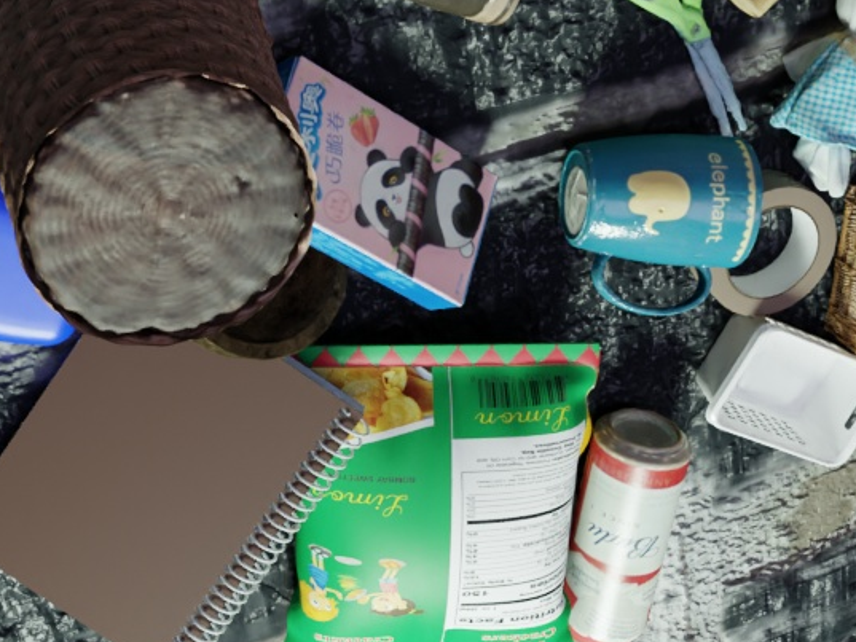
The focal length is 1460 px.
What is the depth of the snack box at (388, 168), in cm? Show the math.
Endpoints: (281, 73), (492, 200)
Actual size: about 14.1 cm
Size in the image = sqrt((492 - 281)^2 + (200 - 73)^2) = 246 px
Depth = focal length * actual size / size in the image = 1460 * 14.1 / 246 = 83.7 cm
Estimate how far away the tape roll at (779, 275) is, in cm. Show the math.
Endpoints: (813, 190), (741, 315)
Actual size: about 9.5 cm
Size in the image = sqrt((813 - 741)^2 + (315 - 190)^2) = 144 px
Depth = focal length * actual size / size in the image = 1460 * 9.5 / 144 = 96.3 cm
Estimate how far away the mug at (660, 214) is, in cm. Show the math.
Endpoints: (560, 216), (761, 216)
Actual size: about 12.3 cm
Size in the image = 761 - 560 = 201 px
Depth = focal length * actual size / size in the image = 1460 * 12.3 / 201 = 89.3 cm
